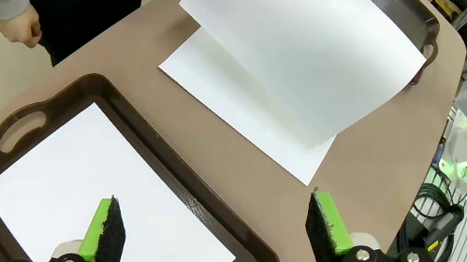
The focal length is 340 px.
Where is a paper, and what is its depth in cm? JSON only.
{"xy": [328, 58], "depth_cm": 42.2}
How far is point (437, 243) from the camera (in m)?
0.603
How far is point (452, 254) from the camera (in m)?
0.642
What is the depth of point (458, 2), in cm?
189.4
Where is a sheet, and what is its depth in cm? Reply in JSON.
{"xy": [199, 65], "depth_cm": 54.4}
